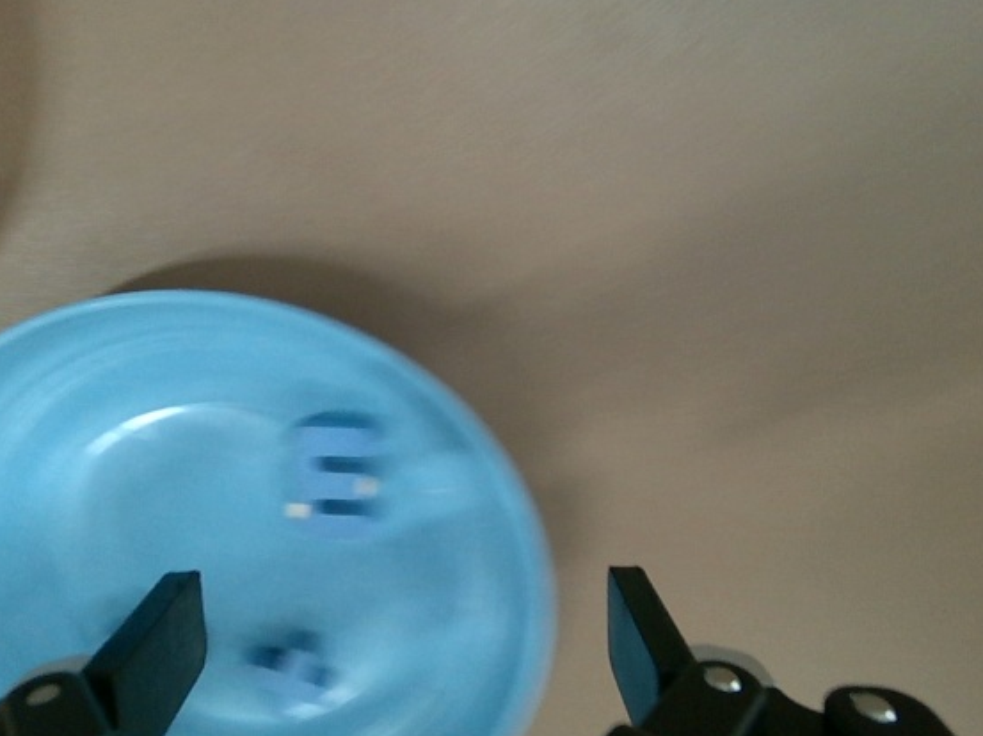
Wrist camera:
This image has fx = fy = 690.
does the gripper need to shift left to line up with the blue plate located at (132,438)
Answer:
yes
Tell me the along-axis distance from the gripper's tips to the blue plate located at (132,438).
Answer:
48 mm from the fingertips.
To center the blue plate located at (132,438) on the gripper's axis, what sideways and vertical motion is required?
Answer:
Shift 85 mm to the left and 22 mm up.
